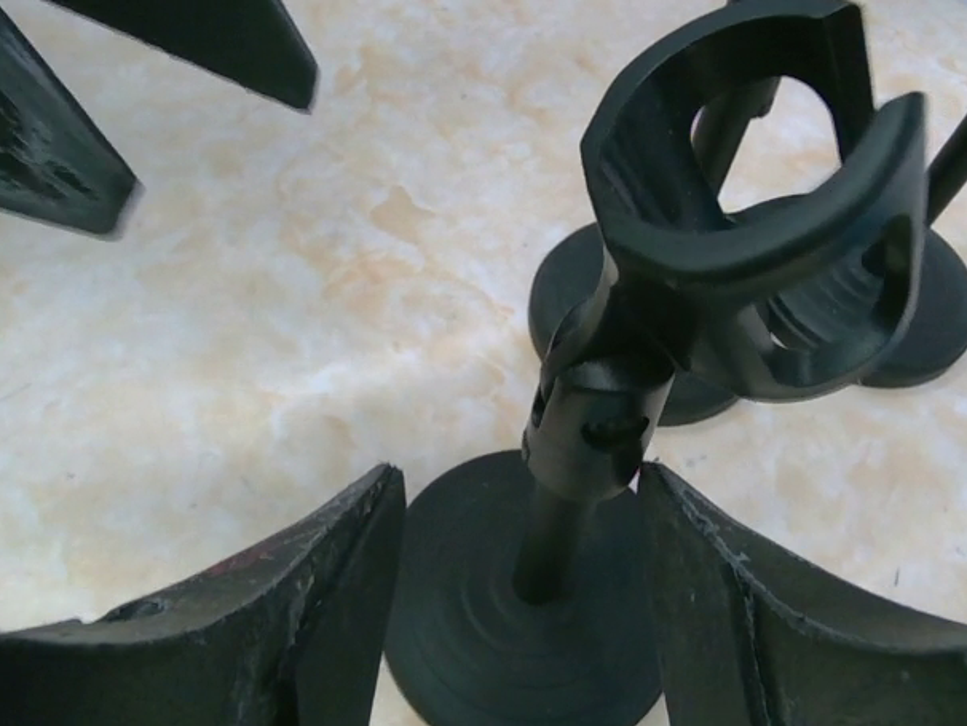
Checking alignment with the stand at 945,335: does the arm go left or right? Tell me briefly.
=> right
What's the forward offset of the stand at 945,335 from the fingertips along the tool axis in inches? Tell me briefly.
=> The stand at 945,335 is 5.7 inches ahead.
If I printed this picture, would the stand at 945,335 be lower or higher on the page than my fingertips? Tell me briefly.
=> The stand at 945,335 is higher in the picture.
